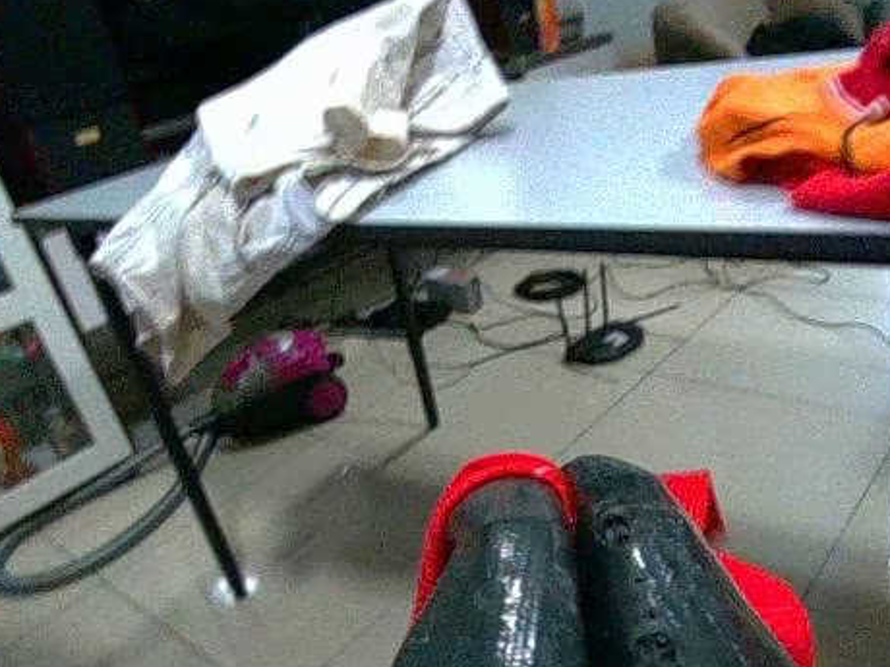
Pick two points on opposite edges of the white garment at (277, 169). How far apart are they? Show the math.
True size: about 47.4 cm
Endpoints: (122, 297), (470, 13)
Size in pixels = sqrt((470 - 122)^2 + (297 - 13)^2) = 449 px
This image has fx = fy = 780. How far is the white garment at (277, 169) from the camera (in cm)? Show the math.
Distance = focal length * true size / size in pixels = 780 * 47.4 / 449 = 82.3 cm
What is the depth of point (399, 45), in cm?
80.5
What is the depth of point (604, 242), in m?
0.55
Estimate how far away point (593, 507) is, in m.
0.08
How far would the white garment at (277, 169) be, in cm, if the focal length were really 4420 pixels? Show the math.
Distance = focal length * true size / size in pixels = 4420 * 47.4 / 449 = 466.6 cm
